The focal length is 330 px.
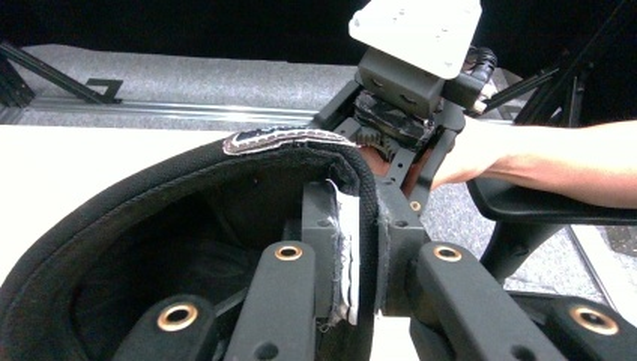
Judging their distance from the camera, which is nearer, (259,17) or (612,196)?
(612,196)

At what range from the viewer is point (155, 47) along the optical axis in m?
1.180

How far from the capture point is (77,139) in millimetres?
360

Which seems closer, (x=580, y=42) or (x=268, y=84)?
(x=580, y=42)

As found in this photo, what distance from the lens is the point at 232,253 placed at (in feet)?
0.443

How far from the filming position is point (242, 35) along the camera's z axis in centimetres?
114.6

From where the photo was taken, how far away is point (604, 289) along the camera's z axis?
1.030 metres

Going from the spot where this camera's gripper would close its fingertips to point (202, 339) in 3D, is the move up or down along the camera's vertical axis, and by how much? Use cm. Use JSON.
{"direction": "down", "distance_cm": 1.7}

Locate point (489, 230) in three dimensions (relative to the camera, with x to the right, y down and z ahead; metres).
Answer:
(0.579, 0.170, 1.104)

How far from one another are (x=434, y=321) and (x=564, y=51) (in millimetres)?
1443

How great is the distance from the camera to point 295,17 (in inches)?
42.98

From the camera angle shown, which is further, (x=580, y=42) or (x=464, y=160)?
(x=580, y=42)

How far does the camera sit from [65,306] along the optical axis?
89 millimetres

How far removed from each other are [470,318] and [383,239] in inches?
1.20

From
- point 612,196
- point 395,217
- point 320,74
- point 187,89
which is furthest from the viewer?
point 320,74

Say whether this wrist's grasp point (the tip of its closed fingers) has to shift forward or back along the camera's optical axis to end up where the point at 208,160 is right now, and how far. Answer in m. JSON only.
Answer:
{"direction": "back", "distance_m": 0.035}

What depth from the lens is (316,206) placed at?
8.7 cm

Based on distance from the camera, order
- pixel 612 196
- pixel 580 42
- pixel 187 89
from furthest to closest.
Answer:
pixel 187 89
pixel 580 42
pixel 612 196

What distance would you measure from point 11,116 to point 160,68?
21.95 inches

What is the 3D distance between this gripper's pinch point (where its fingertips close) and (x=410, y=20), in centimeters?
10.1

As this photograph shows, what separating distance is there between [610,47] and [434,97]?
1224 mm

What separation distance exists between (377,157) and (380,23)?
0.275 feet

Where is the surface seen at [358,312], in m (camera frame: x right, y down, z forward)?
(0.010, 0.034, 0.084)

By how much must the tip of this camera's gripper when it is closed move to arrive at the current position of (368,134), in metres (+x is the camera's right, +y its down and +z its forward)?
(0.022, -0.037, 0.093)

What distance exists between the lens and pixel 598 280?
3.436 feet

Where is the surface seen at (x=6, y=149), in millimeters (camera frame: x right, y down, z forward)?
(-331, -33, 343)

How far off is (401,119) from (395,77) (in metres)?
0.027
